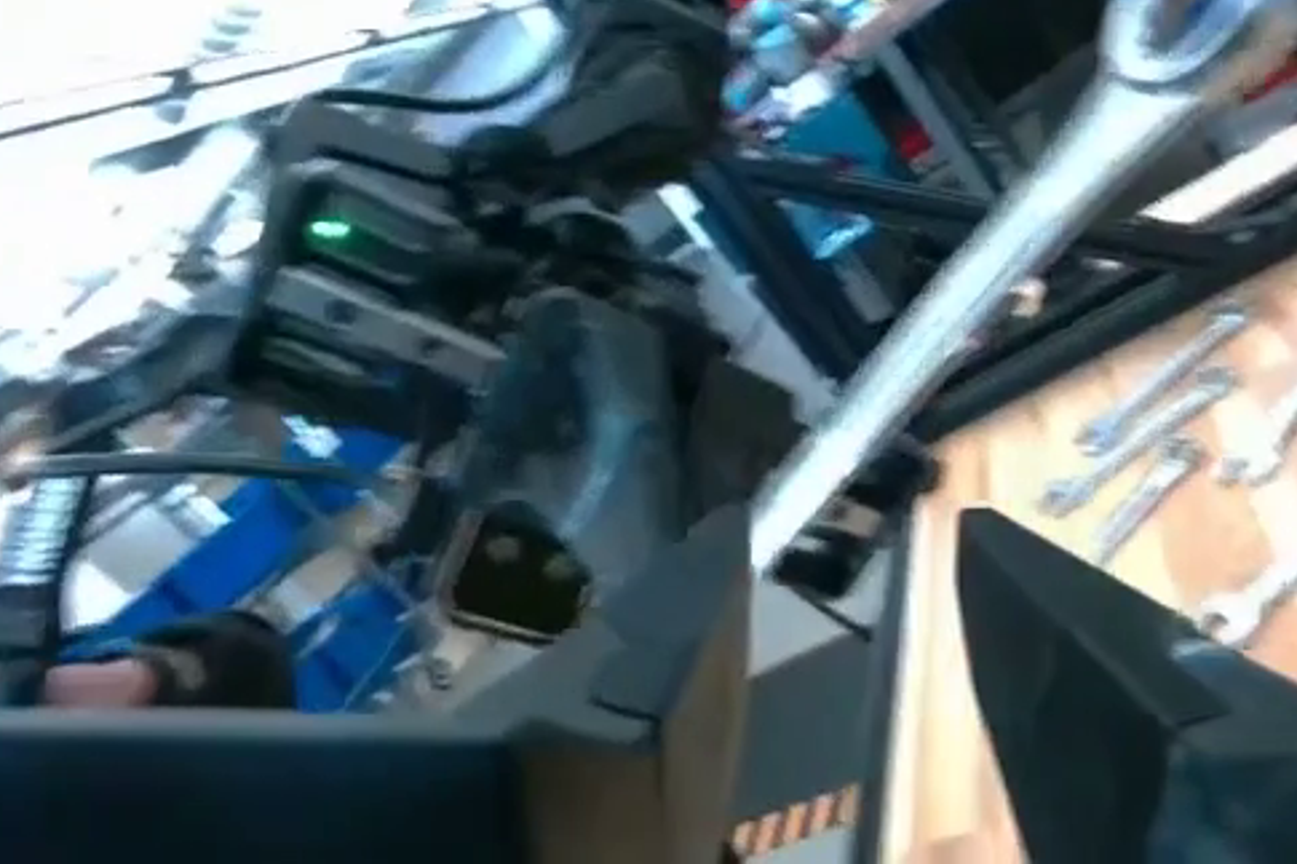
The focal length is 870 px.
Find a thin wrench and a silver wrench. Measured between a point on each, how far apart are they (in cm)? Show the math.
Thin wrench: at (1180, 458), depth ≈ 42.5 cm
Silver wrench: at (1097, 437), depth ≈ 48.4 cm
Difference across the image ≈ 2.1 cm
Depth difference = 48.4 − 42.5 = 5.9 cm
Distance = √(difference across the image² + depth difference²) = √(2.1² + 5.9²) = 6.3 cm
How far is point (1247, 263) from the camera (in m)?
0.51
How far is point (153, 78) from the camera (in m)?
3.62
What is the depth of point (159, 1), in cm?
358.9
